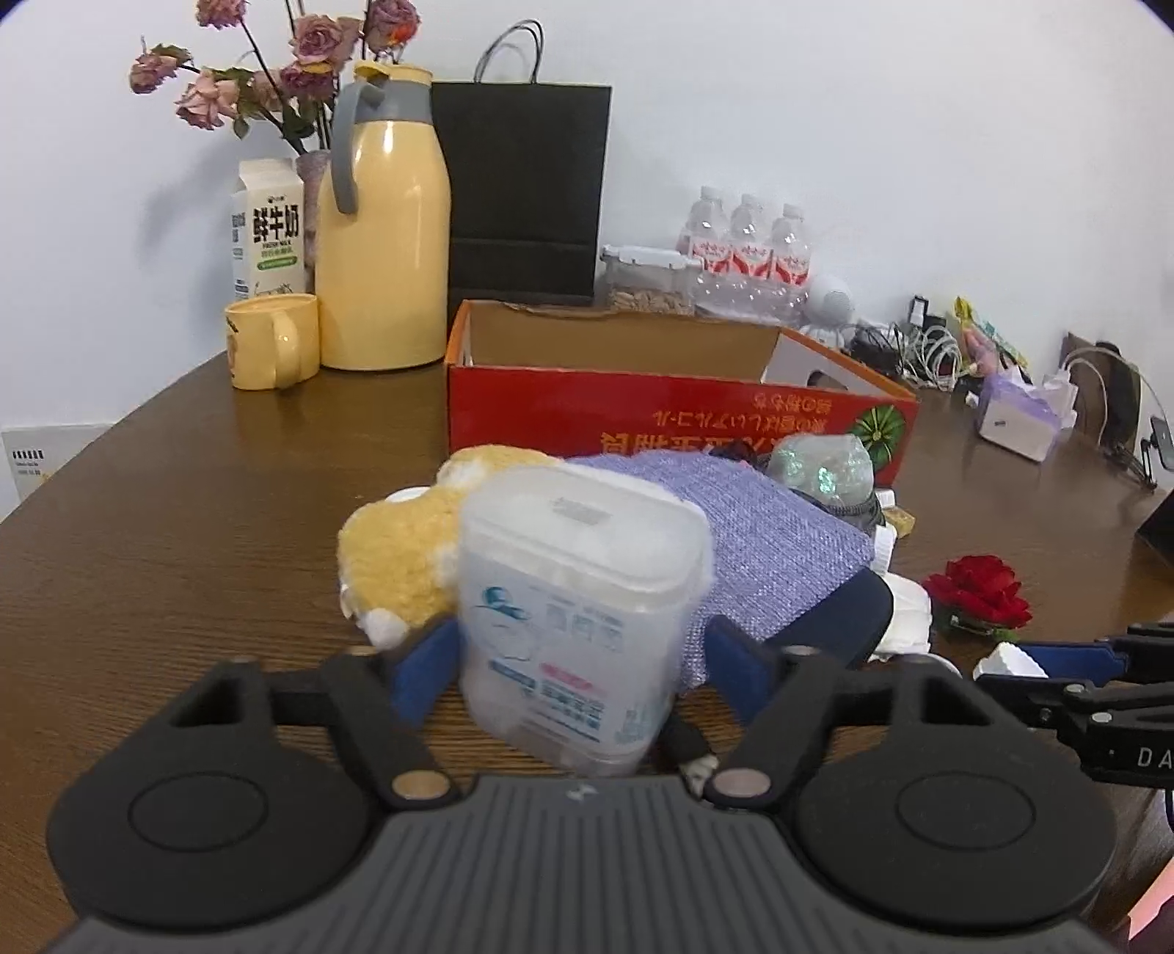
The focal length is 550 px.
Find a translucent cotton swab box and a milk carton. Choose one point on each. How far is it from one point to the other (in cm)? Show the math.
Translucent cotton swab box: at (578, 616), depth ≈ 12.7 cm
Milk carton: at (266, 234), depth ≈ 48.5 cm
Gap across the image ≈ 47.0 cm
Depth gap = 48.5 − 12.7 = 35.8 cm
Total distance = √(gap across the image² + depth gap²) = √(47.0² + 35.8²) = 59.1 cm
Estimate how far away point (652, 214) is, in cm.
69.7
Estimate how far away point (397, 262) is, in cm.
46.3
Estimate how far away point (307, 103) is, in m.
0.451
